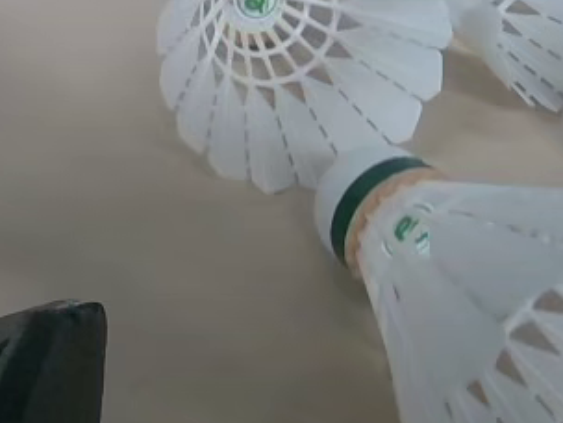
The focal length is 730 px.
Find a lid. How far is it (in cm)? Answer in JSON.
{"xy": [358, 171], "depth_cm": 14.9}
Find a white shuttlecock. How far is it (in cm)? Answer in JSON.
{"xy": [304, 26], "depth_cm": 17.8}
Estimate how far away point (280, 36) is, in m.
0.18
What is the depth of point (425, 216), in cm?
13.0
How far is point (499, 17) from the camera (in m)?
0.19
